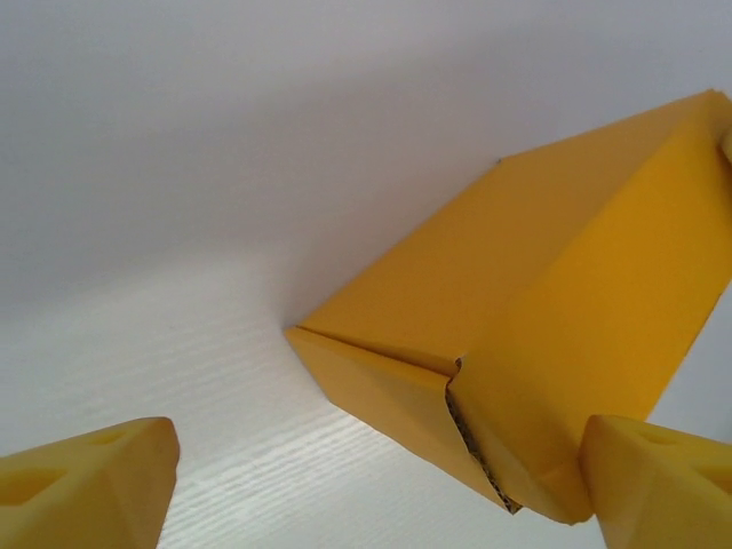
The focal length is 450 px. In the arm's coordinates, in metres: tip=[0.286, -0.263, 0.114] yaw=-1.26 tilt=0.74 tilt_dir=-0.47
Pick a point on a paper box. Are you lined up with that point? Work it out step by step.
Paper box: at (544, 305)
Where the gripper would land if lowered vertically: (241, 373)
Gap right in the picture: about 0.038 m
Gap up in the picture: about 0.028 m
Picture right, in the arm's axes = (cos(yaw), sin(yaw)) = (cos(-1.26), sin(-1.26)) = (0.306, -0.952)
Picture up, in the arm's axes = (-sin(yaw), cos(yaw)) = (0.952, 0.306)
Move = gap right * picture right + gap up * picture up = 0.038 * (0.306, -0.952) + 0.028 * (0.952, 0.306) = (0.038, -0.028) m
Target = tip + move = (0.286, -0.263) + (0.038, -0.028) = (0.324, -0.291) m
Distance to move = sqrt(0.038^2 + (-0.028)^2) = 0.047 m
Lined up (within 0.02 m)? 0.047 >= 0.02, so no
